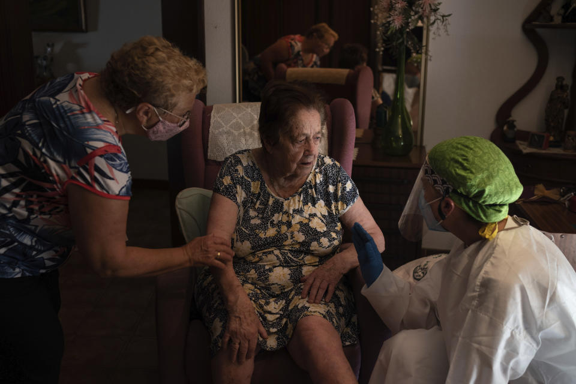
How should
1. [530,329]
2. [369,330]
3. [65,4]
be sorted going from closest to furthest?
[530,329]
[369,330]
[65,4]

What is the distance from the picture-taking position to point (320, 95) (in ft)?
6.21

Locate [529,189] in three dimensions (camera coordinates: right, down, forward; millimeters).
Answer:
(1130, -13, 2498)

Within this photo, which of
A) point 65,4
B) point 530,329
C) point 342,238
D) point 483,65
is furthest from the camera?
point 65,4

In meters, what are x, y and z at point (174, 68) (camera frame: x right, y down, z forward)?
(-0.27, -0.30, 1.30)

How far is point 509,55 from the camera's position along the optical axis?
2826 mm

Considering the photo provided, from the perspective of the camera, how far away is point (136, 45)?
1296mm

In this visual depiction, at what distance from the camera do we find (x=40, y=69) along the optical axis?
452 centimetres

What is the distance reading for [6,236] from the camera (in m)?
1.29

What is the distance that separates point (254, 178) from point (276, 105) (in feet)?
0.86

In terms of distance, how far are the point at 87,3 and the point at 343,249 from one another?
3681mm

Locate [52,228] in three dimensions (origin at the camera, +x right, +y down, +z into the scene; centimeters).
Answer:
(-58, 9, 132)

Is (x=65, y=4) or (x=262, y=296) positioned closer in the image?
(x=262, y=296)

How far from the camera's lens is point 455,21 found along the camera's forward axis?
279 cm

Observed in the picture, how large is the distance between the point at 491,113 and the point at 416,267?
141 cm

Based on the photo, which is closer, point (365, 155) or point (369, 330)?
point (369, 330)

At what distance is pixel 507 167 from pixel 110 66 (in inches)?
39.4

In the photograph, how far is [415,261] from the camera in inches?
77.4

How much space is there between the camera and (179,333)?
1613mm

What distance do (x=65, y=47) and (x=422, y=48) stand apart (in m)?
3.21

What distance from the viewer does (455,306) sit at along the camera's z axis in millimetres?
1386

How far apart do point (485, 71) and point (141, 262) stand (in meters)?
2.24
